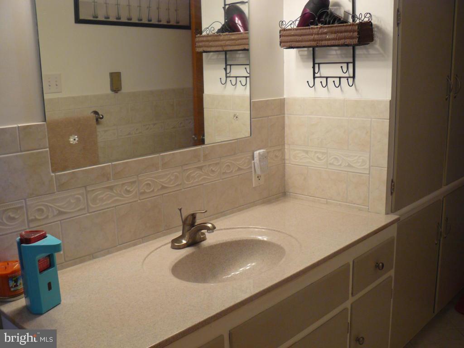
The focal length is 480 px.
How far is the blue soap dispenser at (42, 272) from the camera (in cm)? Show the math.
Opposite edges: (36, 232), (43, 314)
True span ≈ 21.5 cm
Span in pixels = √((43 - 36)² + (314 - 232)²) = 82 px
Distance from the camera = focal length × true span / span in pixels = 480 × 21.5 / 82 = 125.9 cm
